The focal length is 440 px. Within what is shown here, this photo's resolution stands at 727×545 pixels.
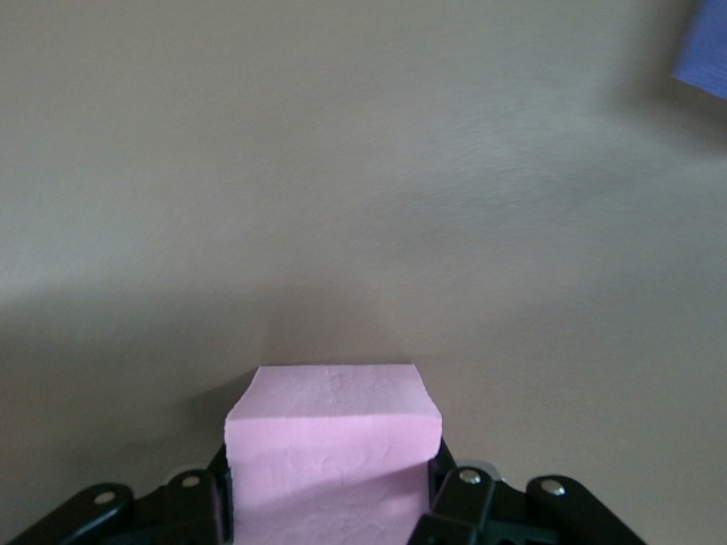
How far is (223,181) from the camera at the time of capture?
0.169 m

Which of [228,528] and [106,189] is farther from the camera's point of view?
[106,189]

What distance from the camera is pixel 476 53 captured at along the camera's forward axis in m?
0.174

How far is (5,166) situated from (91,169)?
3.1cm

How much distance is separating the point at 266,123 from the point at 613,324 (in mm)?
166

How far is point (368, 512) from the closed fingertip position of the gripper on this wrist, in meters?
0.044

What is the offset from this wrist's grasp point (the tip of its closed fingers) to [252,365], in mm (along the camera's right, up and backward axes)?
(-34, 24, -10)

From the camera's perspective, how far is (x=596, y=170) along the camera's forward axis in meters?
0.180

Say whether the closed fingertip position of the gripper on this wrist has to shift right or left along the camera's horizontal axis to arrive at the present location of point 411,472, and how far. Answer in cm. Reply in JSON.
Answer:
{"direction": "right", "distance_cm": 2.4}

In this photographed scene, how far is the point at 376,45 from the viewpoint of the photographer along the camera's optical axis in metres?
0.170

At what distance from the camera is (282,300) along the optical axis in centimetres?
17.3

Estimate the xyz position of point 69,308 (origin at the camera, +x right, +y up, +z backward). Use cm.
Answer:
(-11.5, -1.3, -16.9)

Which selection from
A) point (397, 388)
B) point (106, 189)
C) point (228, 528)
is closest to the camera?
point (228, 528)

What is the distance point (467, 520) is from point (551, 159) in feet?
0.466

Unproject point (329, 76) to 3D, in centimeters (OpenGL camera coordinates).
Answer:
(-1.4, 7.7, -17.0)

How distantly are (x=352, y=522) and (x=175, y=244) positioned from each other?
0.117m

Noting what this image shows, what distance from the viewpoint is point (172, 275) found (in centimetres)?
17.0

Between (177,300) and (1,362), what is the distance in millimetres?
72

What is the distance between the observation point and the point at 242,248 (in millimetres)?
171

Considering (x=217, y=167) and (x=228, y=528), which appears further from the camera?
(x=217, y=167)

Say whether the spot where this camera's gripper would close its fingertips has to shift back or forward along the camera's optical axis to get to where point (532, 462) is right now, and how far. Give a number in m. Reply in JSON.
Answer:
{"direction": "forward", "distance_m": 0.024}

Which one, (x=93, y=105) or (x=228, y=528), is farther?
(x=93, y=105)

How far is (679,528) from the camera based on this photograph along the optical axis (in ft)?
0.640

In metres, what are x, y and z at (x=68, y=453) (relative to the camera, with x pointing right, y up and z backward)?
(-0.118, -0.071, -0.173)

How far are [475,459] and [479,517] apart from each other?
0.093m

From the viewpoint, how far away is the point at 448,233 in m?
0.177

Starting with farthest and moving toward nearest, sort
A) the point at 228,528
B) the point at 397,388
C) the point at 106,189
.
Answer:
the point at 106,189 > the point at 397,388 > the point at 228,528
